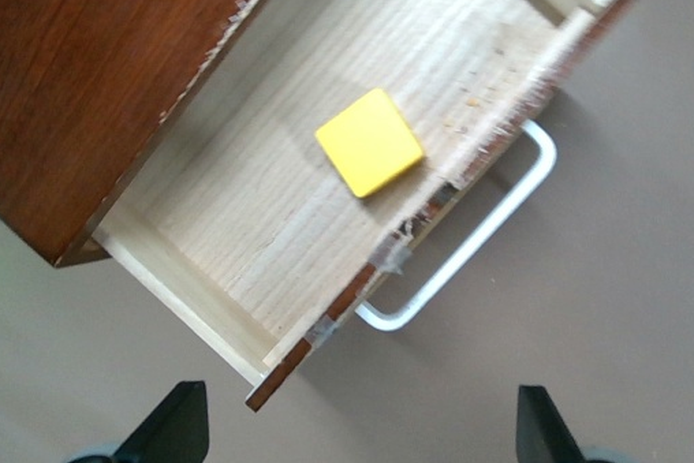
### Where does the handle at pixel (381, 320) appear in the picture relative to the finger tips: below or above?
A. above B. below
A

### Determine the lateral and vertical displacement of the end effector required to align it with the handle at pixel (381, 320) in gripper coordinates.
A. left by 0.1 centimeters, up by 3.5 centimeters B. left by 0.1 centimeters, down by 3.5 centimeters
B

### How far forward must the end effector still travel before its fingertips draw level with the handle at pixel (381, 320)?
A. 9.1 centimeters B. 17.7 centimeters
B

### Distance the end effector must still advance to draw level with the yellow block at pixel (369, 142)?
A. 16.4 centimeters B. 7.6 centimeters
A

